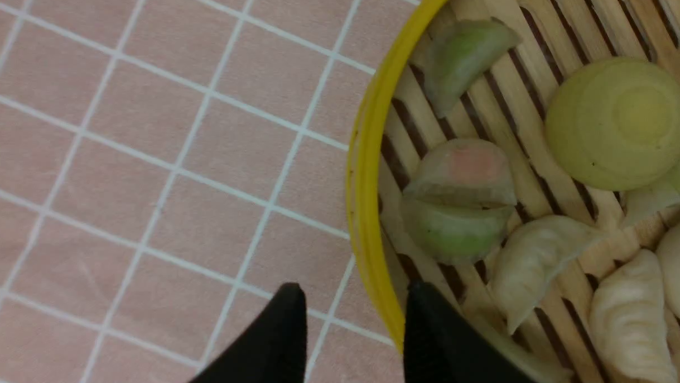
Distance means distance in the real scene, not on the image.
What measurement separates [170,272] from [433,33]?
160mm

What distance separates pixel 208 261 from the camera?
0.755 ft

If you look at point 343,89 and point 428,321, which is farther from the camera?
point 343,89

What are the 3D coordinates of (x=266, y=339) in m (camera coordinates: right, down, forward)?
(-0.013, 0.026, 0.088)

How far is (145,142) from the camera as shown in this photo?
0.230 meters

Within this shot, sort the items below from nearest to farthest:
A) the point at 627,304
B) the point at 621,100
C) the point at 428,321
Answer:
the point at 428,321 → the point at 621,100 → the point at 627,304

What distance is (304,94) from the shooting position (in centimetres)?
23.5

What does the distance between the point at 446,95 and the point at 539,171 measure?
5.5 centimetres

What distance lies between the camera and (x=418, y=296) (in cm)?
10.5

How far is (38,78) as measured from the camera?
0.227 meters

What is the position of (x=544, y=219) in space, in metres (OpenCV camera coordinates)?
(0.089, 0.012, 0.218)

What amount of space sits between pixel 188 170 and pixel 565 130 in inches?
6.45

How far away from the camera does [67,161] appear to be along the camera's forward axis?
0.227 m

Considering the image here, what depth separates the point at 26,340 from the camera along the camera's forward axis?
22.3 centimetres

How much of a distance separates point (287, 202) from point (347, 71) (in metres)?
0.068

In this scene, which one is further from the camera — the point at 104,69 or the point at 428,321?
the point at 104,69

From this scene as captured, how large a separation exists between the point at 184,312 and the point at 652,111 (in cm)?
21.1

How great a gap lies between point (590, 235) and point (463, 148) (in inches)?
2.77

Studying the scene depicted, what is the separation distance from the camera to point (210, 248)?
0.756 ft

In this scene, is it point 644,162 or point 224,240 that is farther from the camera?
point 224,240

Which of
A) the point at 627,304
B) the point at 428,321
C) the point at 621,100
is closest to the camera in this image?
the point at 428,321

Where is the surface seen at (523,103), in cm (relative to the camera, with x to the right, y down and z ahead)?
(8.4, -4.0, 22.9)

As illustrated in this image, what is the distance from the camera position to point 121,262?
0.227 meters
